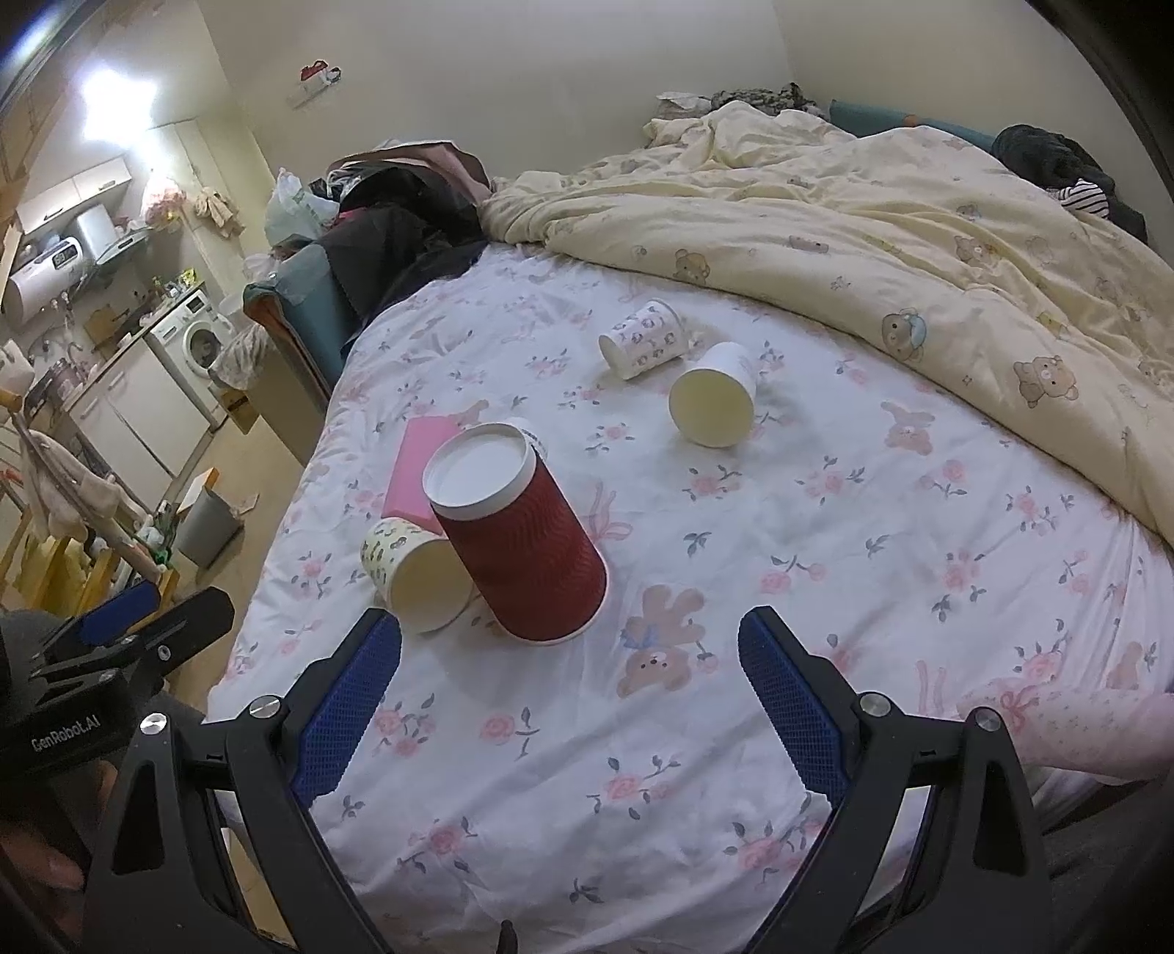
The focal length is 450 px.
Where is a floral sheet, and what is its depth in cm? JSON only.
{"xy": [605, 789], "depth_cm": 19.6}
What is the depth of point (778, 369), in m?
0.38
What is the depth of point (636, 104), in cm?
114.4
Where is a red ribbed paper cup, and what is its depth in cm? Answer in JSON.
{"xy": [495, 498], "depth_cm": 20.8}
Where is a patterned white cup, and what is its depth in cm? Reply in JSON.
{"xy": [654, 336], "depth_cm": 42.1}
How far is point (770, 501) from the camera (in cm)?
30.6
